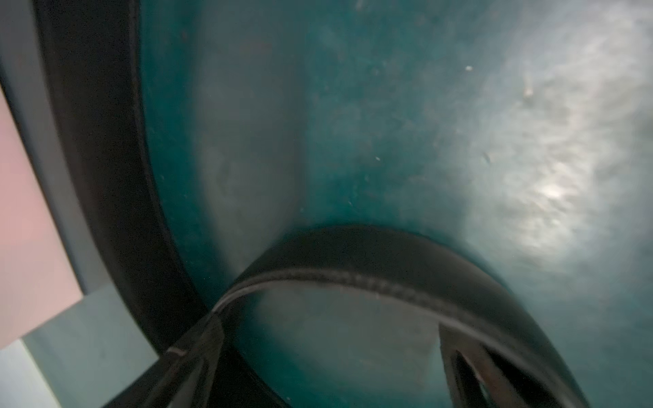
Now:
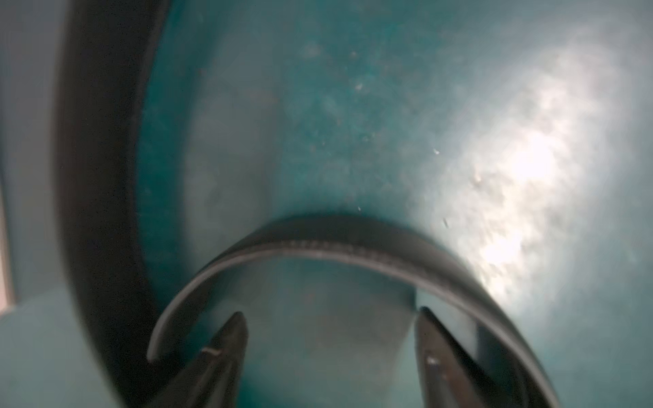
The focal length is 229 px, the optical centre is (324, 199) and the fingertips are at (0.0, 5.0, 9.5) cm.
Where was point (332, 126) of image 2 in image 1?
[334, 64]
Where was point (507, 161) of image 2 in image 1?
[572, 59]
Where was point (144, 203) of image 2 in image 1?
[162, 189]
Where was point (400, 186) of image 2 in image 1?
[425, 122]
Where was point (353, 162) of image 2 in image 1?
[364, 103]
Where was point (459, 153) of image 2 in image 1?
[500, 62]
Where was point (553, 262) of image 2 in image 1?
[643, 185]
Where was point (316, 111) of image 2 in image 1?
[313, 49]
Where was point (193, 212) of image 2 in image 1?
[211, 191]
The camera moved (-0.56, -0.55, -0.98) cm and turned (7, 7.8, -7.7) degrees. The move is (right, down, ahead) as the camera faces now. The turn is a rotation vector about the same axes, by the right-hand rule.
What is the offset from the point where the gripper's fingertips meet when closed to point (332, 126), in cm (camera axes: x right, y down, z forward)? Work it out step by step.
In image 1: (334, 64)
Lens distortion: small
Without the rotation = (334, 64) rotated by (-7, -7.8, 7.7) degrees = (318, 100)
Shift in y = 100 − 126 = -26 px
Pixels from centre = 100 − 199 = -99 px
Depth = (focal length × move down − pixels from centre × move ahead) ÷ shift = (229 × (-0.55) − (-99) × (-0.98)) ÷ (-26) = (-125.95 − 97.02) ÷ (-26) = -222.97 ÷ (-26) = 8.6 cm
Right of the camera = (x − centre x) × depth ÷ focal length = (332 − 324) × 8.6 ÷ 229 = 0.3 cm
Down from the camera = (y − centre y) × depth ÷ focal length = (126 − 199) × 8.6 ÷ 229 = -2.7 cm
From the fingertips = (right, down, depth) − fingertips = (0.3, -2.7, 8.6) − (0.0, 5.0, 9.5) = (0.3, -7.7, -0.9) cm
Between the fingers? no
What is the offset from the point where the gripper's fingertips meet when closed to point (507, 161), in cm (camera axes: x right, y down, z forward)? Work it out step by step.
In image 1: (572, 59)
Lens distortion: small, but non-square pixels can throw off triangulation
Depth ≈ 8.2 cm
Right of the camera = (x − centre x) × depth ÷ focal length = (507 − 324) × 8.2 ÷ 229 = 6.6 cm
Down from the camera = (y − centre y) × depth ÷ focal length = (161 − 199) × 8.2 ÷ 229 = -1.4 cm
From the fingertips = (right, down, depth) − fingertips = (6.6, -1.4, 8.2) − (0.0, 5.0, 9.5) = (6.6, -6.4, -1.3) cm
Between the fingers? no
